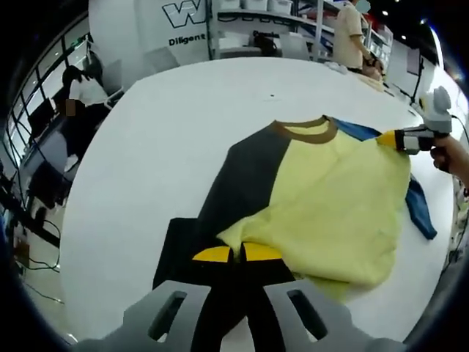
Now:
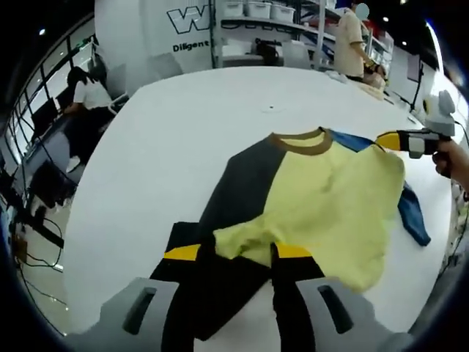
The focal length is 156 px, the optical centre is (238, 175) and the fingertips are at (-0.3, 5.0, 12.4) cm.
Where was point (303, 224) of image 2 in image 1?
[310, 215]
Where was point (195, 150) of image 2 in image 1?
[193, 141]
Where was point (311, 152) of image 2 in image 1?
[316, 141]
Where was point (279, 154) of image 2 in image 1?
[283, 142]
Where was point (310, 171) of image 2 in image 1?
[315, 160]
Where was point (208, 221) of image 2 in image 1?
[208, 216]
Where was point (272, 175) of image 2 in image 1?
[277, 164]
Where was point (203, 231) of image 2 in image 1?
[203, 226]
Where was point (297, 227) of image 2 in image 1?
[305, 220]
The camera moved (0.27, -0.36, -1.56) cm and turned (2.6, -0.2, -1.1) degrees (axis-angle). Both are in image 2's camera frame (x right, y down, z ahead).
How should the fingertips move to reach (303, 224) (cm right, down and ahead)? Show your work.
Same point in image 1: (310, 215)
Lens distortion: too large to triangulate
Depth by eye ≈ 13.3 cm
Right of the camera ≈ 6.1 cm
Down from the camera ≈ 4.5 cm
From the fingertips = (right, down, depth) - fingertips = (6.1, 4.5, 13.3) - (-0.3, 5.0, 12.4) = (6.4, -0.5, 0.9) cm
Between the fingers? no
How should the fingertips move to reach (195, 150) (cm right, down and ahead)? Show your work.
Same point in image 1: (193, 141)
Lens distortion: small
Corrected for the turn = (193, 141) rotated by (-2.6, 0.2, 1.1) degrees = (195, 148)
Disparity in y = 148 - 150 = -2 px, too small to triangulate
Depth by eye ≈ 25.1 cm
Right of the camera ≈ -7.2 cm
Down from the camera ≈ -4.2 cm
From the fingertips = (right, down, depth) - fingertips = (-7.2, -4.2, 25.1) - (-0.3, 5.0, 12.4) = (-6.9, -9.2, 12.7) cm
Between the fingers? no
